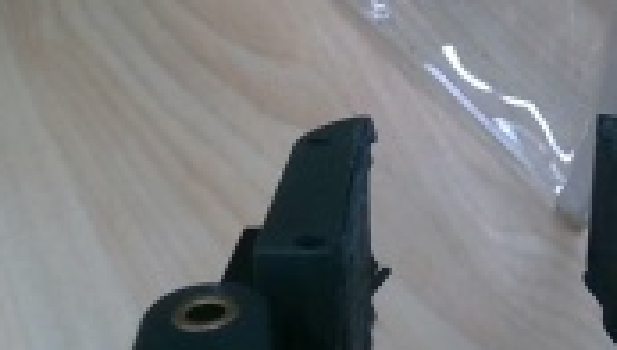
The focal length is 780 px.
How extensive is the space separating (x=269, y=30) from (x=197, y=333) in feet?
0.715

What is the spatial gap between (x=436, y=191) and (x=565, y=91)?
0.058m

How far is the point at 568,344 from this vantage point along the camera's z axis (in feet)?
0.671

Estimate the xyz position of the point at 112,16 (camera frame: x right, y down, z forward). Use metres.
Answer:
(-0.070, -0.058, 0.290)

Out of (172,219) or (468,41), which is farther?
(468,41)

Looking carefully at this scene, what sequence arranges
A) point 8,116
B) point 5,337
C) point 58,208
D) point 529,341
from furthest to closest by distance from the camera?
point 8,116
point 58,208
point 5,337
point 529,341

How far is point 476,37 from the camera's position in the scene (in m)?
0.265

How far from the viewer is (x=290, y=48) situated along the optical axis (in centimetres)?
27.2

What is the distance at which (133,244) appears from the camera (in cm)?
23.8

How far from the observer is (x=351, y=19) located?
0.904ft

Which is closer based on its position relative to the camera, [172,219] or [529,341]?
[529,341]

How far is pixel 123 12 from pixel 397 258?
5.54 inches

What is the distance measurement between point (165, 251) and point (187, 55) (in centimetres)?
7.5

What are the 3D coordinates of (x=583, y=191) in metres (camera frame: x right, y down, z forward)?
(0.083, 0.005, 0.228)

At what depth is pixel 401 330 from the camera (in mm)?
213

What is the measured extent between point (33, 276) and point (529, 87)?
0.532ft

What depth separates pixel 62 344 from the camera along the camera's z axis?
0.224 metres

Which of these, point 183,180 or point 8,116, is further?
point 8,116

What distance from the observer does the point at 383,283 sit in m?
0.221

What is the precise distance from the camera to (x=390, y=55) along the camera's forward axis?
26.5 cm

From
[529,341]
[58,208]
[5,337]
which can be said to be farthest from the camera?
[58,208]

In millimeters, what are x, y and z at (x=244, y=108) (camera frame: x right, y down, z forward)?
(-20, -22, 260)
